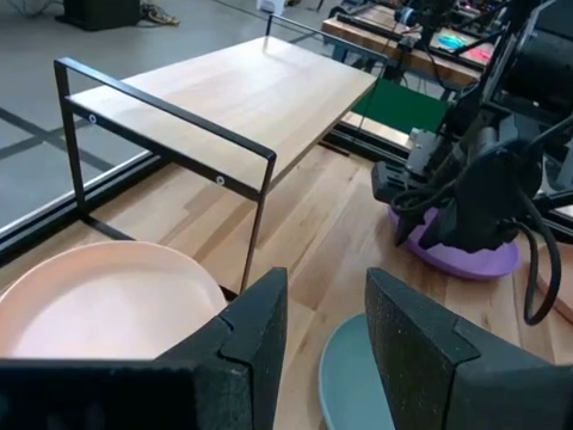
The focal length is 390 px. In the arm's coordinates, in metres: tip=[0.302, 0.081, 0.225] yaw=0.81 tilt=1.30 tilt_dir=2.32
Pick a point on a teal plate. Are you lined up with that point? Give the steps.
Teal plate: pixel (353, 400)
Going straight down, the gripper lands: below the picture
Gap right in the picture ≈ 0.096 m
Gap up in the picture ≈ 0.104 m
Picture right, in the arm's axes = (cos(yaw), sin(yaw)) = (cos(0.81), sin(0.81)) = (0.689, 0.724)
Picture up, in the arm's axes = (-sin(yaw), cos(yaw)) = (-0.724, 0.689)
Move = gap right × picture right + gap up × picture up = 0.096 × (0.689, 0.724) + 0.104 × (-0.724, 0.689) = (-0.009, 0.141) m
Target = tip + move = (0.302, 0.081) + (-0.009, 0.141) = (0.293, 0.222) m
Length of the move = √((-0.009)² + 0.141²) = 0.141 m
Lined up (within 0.02 m)? 0.141 ≥ 0.02, so no
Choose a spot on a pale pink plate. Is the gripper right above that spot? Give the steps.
Pale pink plate: pixel (117, 298)
Going straight down, the gripper lands: below the picture
Gap right in the picture ≈ -0.130 m
Gap up in the picture ≈ 0.172 m
Picture right, in the arm's axes = (cos(yaw), sin(yaw)) = (cos(0.81), sin(0.81)) = (0.689, 0.724)
Picture up, in the arm's axes = (-sin(yaw), cos(yaw)) = (-0.724, 0.689)
Move = gap right × picture right + gap up × picture up = -0.130 × (0.689, 0.724) + 0.172 × (-0.724, 0.689) = (-0.214, 0.024) m
Target = tip + move = (0.302, 0.081) + (-0.214, 0.024) = (0.088, 0.105) m
Length of the move = √((-0.214)² + 0.024²) = 0.215 m
Lined up (within 0.02 m)? 0.215 ≥ 0.02, so no
